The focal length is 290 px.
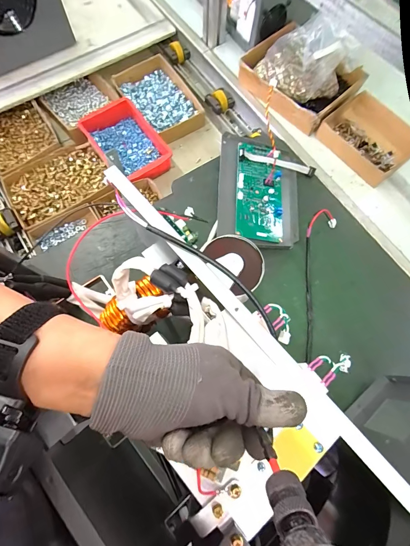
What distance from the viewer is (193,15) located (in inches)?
33.61

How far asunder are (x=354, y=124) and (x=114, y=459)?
0.757m

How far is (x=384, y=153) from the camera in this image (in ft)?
2.029

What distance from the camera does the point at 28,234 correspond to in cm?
59.8

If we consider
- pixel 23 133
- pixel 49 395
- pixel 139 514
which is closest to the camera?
pixel 49 395

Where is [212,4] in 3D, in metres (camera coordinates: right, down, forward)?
(0.016, -0.591, 0.649)

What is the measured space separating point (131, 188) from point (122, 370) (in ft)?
0.688

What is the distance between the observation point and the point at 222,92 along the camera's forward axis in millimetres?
694

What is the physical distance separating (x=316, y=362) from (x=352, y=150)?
49.8cm

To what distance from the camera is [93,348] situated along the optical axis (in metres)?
0.186

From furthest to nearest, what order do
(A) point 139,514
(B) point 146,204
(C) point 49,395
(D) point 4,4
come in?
1. (D) point 4,4
2. (A) point 139,514
3. (B) point 146,204
4. (C) point 49,395

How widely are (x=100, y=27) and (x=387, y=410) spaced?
100.0cm

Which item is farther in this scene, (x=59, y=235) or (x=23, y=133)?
(x=23, y=133)

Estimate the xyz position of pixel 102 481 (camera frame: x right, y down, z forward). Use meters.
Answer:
(-0.126, 0.256, 0.362)

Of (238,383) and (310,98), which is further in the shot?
(310,98)

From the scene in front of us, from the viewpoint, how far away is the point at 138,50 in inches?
28.78

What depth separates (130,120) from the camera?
708 mm

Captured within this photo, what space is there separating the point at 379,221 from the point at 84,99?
74.5 centimetres

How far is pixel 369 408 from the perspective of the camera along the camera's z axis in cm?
44.2

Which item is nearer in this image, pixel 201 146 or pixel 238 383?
pixel 238 383

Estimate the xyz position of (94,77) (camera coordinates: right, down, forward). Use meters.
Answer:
(-0.274, -0.485, 0.730)

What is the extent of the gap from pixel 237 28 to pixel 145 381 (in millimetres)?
840

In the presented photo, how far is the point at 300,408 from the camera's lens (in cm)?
18.8
